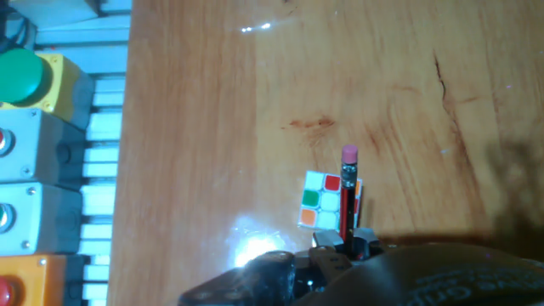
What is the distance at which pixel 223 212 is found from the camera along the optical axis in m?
0.434

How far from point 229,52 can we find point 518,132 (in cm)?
35.0

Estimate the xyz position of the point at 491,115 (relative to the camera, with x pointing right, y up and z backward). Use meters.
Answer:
(0.243, 0.046, -0.438)

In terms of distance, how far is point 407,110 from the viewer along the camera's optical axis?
44.7 centimetres

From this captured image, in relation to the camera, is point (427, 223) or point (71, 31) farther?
point (71, 31)

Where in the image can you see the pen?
[348,200]

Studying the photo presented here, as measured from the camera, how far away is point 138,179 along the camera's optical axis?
0.451 meters

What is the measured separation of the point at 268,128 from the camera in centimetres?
45.5

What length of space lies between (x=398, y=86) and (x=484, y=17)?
14.0cm

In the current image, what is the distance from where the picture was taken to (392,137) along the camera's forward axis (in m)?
0.440

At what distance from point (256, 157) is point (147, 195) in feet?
0.436

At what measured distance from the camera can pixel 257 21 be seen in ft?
1.613

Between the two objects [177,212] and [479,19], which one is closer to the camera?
[177,212]

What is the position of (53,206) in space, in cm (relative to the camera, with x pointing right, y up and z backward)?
(-23.2, -5.2, -40.0)

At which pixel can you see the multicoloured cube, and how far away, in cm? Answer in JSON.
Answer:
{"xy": [321, 202], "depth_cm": 37.2}

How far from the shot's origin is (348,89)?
1.506ft

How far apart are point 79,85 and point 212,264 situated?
0.262 meters

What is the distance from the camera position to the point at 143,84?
482 millimetres

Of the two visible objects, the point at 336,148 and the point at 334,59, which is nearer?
the point at 336,148
